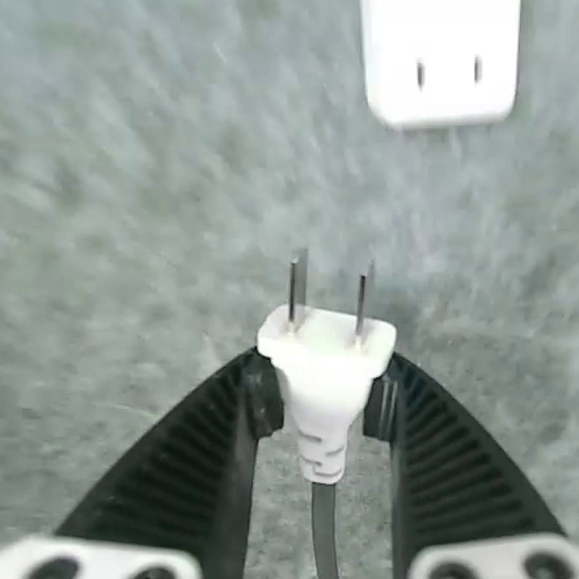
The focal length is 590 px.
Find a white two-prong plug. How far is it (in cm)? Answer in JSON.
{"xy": [328, 356], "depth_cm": 12.3}
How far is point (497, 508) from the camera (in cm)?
8.7
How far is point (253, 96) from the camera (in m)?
0.145
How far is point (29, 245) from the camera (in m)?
0.150
